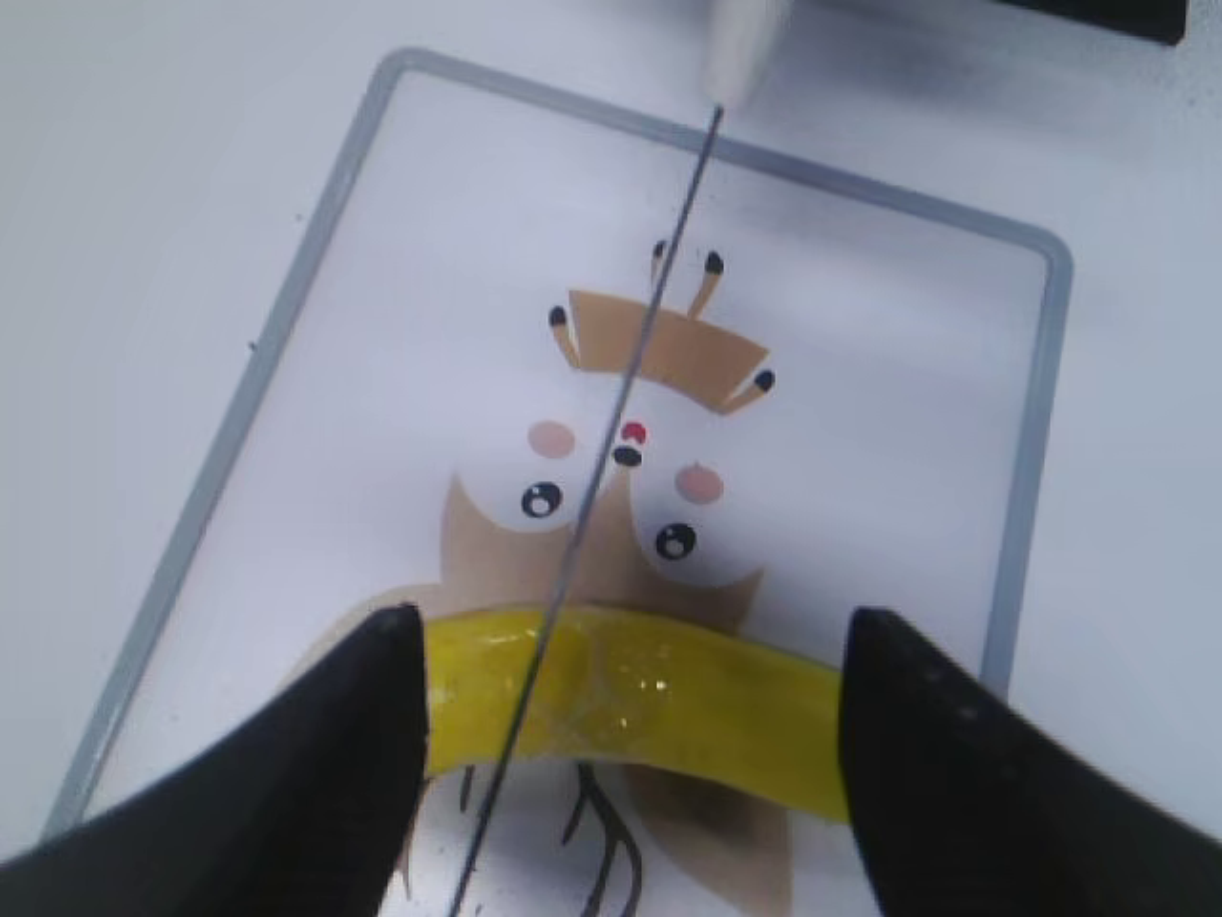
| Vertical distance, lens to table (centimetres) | 25.2 |
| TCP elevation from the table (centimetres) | 12.8 |
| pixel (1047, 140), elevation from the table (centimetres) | 0.0 |
